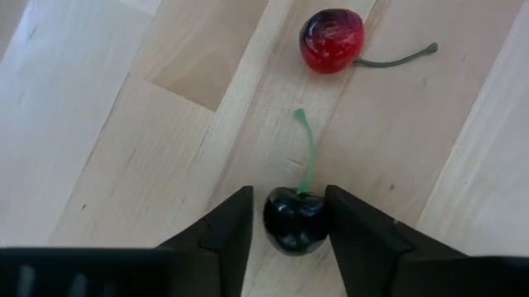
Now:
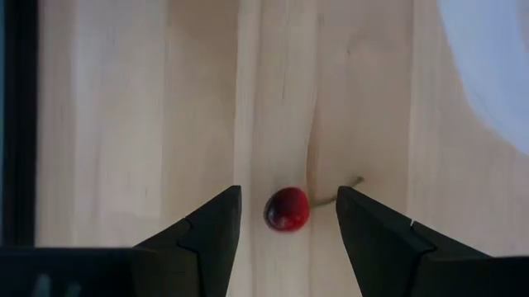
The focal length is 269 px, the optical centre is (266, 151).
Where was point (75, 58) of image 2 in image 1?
out of view
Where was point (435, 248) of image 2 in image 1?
on the gripper
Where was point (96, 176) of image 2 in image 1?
out of view
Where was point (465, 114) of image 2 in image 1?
out of view
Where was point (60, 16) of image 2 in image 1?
out of view
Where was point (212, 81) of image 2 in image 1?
out of view
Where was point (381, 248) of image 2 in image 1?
on the gripper
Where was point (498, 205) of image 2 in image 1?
out of view
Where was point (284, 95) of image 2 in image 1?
out of view
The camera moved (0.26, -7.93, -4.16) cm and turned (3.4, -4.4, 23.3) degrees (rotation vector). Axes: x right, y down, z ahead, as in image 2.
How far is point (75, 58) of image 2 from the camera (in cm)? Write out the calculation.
Same point in image 1: out of view, so can't triangulate
Depth by eye ≈ 16.8 cm
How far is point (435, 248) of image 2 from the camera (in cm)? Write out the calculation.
Same point in image 1: it moves with the camera, so can't triangulate
Depth by eye ≈ 5.9 cm
